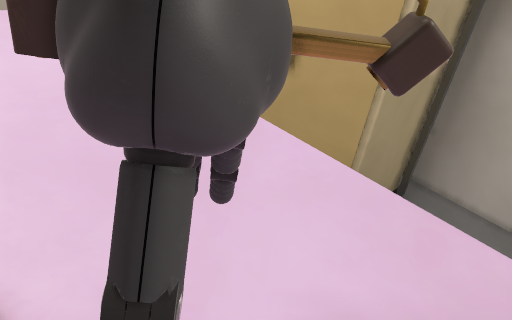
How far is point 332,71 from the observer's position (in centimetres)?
157.2

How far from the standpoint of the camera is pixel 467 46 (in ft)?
6.165

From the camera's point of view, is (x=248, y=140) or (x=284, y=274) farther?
(x=248, y=140)

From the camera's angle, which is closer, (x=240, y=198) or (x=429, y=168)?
(x=240, y=198)

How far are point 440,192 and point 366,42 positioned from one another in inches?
87.98

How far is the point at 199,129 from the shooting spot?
11.4 centimetres

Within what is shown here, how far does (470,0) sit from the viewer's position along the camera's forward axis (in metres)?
1.651

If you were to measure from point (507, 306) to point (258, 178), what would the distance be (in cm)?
33.7

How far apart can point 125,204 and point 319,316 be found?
341 millimetres

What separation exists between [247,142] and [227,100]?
0.572 metres

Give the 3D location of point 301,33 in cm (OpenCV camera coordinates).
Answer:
(1.6, -4.3, 14.3)

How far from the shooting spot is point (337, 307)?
428 mm

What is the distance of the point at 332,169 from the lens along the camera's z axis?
0.654 meters

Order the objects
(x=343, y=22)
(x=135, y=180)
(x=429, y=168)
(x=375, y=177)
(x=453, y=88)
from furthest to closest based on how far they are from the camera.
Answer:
(x=429, y=168) → (x=453, y=88) → (x=375, y=177) → (x=343, y=22) → (x=135, y=180)

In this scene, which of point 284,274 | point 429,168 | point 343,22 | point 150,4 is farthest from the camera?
point 429,168

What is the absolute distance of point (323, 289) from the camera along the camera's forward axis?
44.6 centimetres

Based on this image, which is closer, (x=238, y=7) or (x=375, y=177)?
(x=238, y=7)

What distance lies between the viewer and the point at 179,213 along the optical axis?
12.5cm

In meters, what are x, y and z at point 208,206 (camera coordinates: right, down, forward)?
(-0.060, 0.059, 0.534)

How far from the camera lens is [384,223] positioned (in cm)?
55.8

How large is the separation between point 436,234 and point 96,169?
1.514ft

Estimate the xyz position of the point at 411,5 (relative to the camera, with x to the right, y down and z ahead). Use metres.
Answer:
(0.487, -0.484, 1.313)
